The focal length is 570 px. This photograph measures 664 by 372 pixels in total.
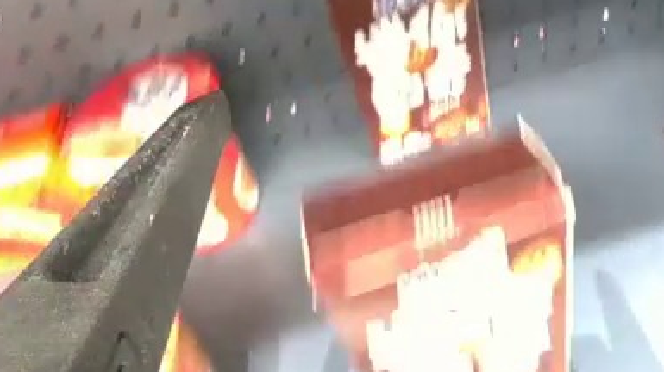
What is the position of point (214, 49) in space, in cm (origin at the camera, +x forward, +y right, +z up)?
(38.5, -7.7, 9.2)

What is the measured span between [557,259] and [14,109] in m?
0.368

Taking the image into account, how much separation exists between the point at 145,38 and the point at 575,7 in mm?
304

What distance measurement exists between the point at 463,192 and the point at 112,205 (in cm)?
10.7

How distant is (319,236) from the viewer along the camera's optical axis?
17.5 cm

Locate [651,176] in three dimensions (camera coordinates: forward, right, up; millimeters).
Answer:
(343, 206, 6)

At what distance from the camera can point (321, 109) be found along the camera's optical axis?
432mm

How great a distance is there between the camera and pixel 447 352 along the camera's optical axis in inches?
7.83

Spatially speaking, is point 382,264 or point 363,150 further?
point 363,150

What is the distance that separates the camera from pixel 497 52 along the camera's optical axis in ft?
1.373

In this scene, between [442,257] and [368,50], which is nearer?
[442,257]

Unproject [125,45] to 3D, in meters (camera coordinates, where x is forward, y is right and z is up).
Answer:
(0.375, -0.131, 0.091)

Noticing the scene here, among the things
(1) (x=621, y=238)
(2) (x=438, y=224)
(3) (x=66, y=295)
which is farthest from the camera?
(1) (x=621, y=238)

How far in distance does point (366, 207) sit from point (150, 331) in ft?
0.322

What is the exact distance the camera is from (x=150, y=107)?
35.7 centimetres

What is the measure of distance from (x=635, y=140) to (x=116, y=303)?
37.4 centimetres

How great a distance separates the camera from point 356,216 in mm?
175

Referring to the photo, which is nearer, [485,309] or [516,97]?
[485,309]

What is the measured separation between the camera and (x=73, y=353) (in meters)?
0.068

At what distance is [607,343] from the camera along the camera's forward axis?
0.286 meters

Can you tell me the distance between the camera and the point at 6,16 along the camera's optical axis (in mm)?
350

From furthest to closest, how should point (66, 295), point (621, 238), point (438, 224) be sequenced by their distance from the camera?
point (621, 238) > point (438, 224) > point (66, 295)

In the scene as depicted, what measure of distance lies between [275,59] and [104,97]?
0.111m
